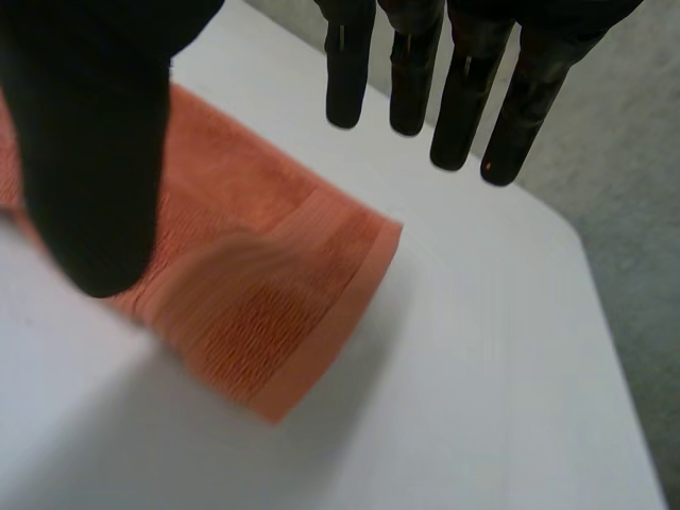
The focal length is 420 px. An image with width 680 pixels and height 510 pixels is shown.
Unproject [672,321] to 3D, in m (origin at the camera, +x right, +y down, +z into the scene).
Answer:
(0.543, 0.113, 0.671)

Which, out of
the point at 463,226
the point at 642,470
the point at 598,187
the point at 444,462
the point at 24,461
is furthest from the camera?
the point at 598,187

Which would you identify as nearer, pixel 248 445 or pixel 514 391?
pixel 248 445

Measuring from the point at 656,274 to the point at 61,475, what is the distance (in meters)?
0.779

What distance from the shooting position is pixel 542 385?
0.960 ft

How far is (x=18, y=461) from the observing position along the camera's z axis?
0.127 meters

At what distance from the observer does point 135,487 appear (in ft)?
0.455

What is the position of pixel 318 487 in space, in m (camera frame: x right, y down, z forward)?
(-0.007, 0.094, 0.166)

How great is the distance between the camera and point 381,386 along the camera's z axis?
220 mm

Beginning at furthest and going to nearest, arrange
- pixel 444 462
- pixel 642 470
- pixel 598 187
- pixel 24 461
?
pixel 598 187, pixel 642 470, pixel 444 462, pixel 24 461

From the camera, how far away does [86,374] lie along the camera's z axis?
6.04 inches

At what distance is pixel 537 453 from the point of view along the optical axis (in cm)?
24.3

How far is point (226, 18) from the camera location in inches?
21.57

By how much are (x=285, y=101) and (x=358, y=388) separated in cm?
32.5

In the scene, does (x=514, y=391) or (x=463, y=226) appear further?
(x=463, y=226)

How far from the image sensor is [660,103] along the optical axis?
21.40 inches

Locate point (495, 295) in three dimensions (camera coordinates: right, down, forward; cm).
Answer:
(13.2, 3.7, 34.6)

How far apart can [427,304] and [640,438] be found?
0.643 ft

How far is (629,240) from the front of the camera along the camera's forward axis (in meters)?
0.635

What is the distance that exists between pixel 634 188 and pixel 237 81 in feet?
1.858

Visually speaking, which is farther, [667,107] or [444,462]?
[667,107]

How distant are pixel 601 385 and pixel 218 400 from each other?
31.5 centimetres

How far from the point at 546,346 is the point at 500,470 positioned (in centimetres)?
14.3
